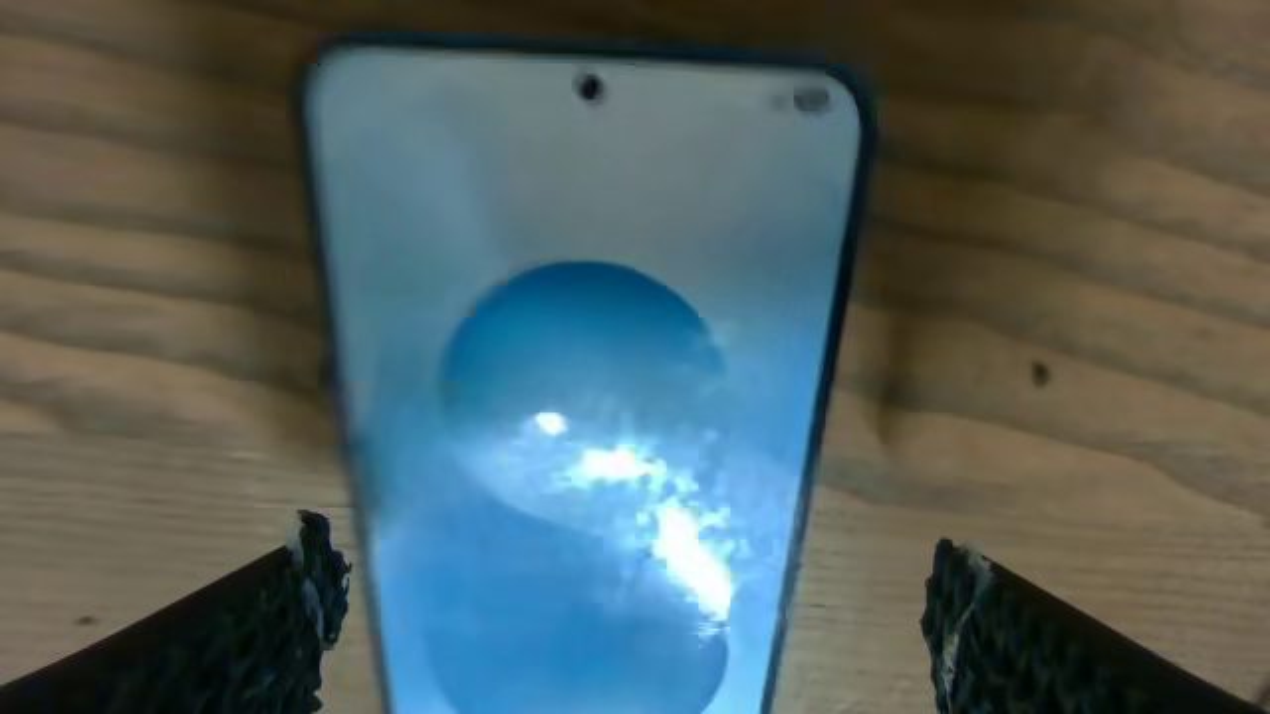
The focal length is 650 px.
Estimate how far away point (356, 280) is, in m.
0.09
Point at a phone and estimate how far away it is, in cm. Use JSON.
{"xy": [588, 201], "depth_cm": 8.6}
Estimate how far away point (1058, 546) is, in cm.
12.5
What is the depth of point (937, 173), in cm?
9.7
